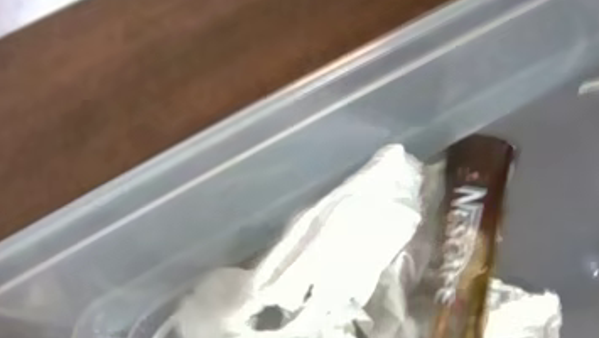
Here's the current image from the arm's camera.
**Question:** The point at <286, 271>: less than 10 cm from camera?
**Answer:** No

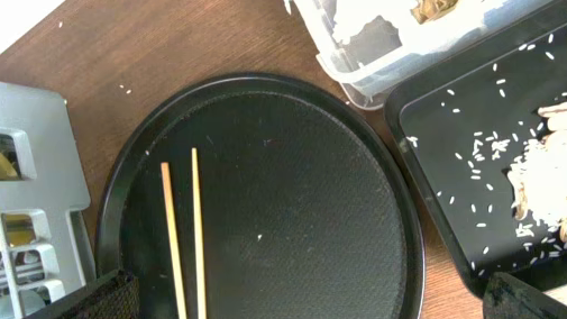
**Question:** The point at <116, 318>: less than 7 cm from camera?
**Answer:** No

